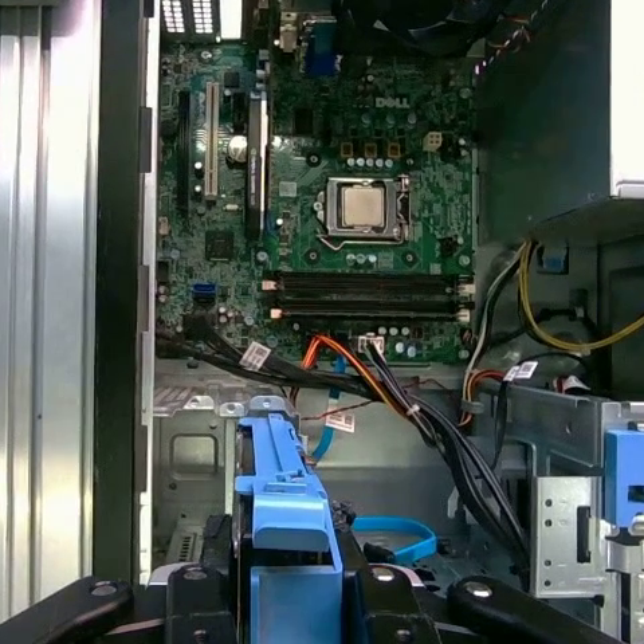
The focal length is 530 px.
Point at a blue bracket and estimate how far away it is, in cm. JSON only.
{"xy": [295, 600], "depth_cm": 12.5}
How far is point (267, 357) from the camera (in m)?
0.332
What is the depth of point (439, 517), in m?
0.426
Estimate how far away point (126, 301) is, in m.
0.247
